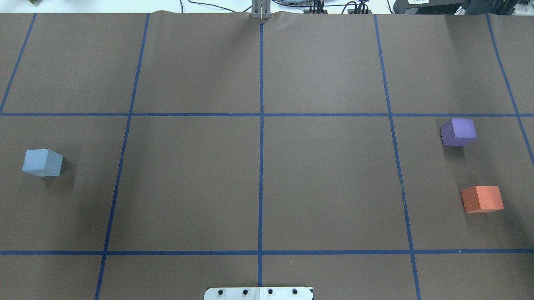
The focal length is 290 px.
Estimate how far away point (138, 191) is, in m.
0.813
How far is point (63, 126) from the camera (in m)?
0.876
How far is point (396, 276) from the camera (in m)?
0.740
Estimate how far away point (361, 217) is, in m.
0.795
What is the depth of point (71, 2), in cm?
119.7
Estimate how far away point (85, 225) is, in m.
0.777
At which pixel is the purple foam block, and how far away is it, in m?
(456, 131), 0.822 m
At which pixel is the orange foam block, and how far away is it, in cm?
(476, 199), 75.8 cm
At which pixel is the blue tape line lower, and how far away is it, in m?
(1, 252), 0.743 m
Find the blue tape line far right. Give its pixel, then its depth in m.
(522, 128), 0.896 m
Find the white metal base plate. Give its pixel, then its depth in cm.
(261, 293), 70.5 cm
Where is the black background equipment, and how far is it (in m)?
(470, 7), 1.147 m
